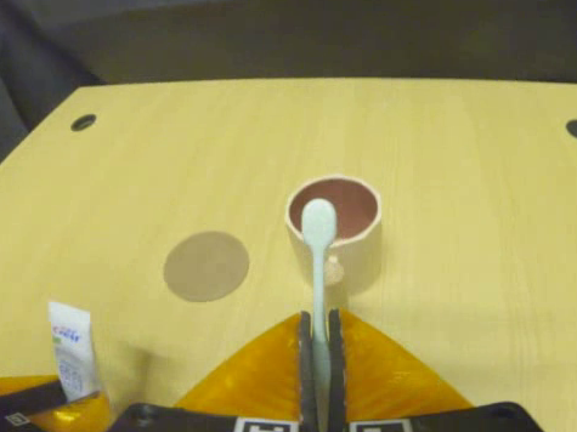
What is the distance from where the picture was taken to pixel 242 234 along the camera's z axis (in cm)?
42.3

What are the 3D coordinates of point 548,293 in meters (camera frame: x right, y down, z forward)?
(0.236, 0.094, 0.302)

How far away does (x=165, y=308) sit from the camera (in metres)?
0.370

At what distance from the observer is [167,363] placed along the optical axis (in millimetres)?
327

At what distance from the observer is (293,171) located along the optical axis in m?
0.480

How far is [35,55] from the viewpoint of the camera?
0.683 metres

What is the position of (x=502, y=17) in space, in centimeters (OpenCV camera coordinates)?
(30.1, -30.7, 42.2)

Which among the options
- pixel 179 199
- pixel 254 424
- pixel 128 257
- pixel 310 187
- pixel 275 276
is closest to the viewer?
pixel 254 424

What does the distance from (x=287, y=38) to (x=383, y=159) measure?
279 mm

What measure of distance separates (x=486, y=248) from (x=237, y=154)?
33.8 cm

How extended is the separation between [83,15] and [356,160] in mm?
598

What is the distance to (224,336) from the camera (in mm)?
341

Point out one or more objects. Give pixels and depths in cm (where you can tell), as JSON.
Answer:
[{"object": "cup", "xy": [350, 223], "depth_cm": 34.8}, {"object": "coaster", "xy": [207, 265], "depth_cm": 39.9}, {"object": "spoon", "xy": [317, 265]}]

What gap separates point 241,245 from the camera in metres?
0.410

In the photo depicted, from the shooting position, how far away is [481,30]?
45.5 cm

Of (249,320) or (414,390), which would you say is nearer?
(414,390)

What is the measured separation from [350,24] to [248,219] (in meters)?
0.355

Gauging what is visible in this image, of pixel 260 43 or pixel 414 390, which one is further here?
pixel 260 43
